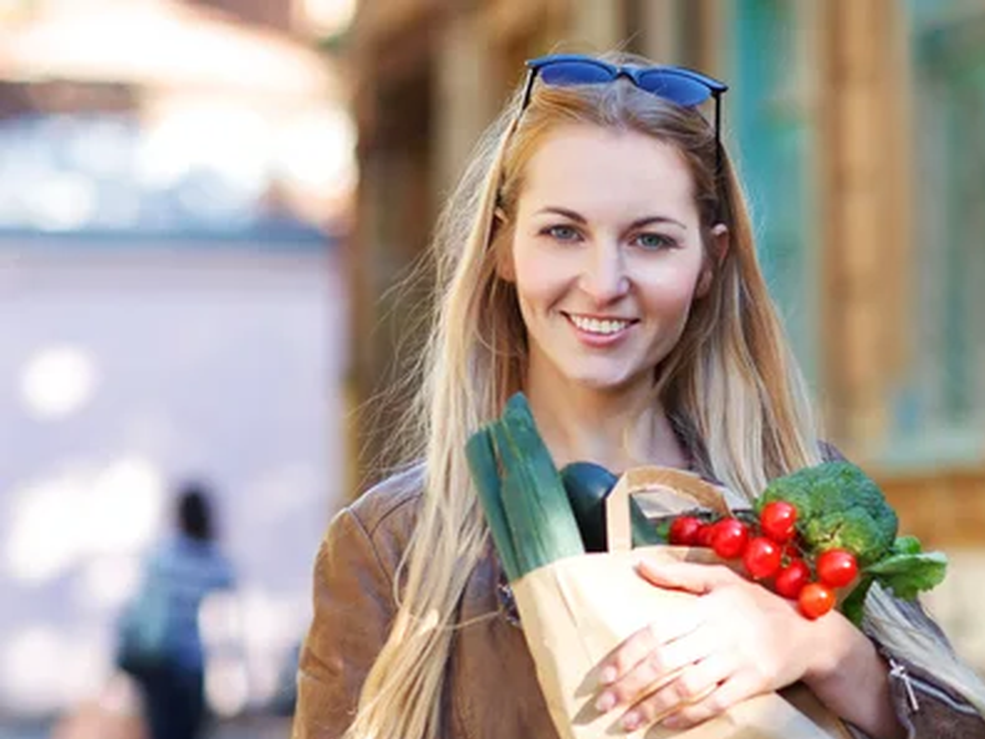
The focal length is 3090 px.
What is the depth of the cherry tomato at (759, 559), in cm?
283.0
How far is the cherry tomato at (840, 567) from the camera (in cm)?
285.7
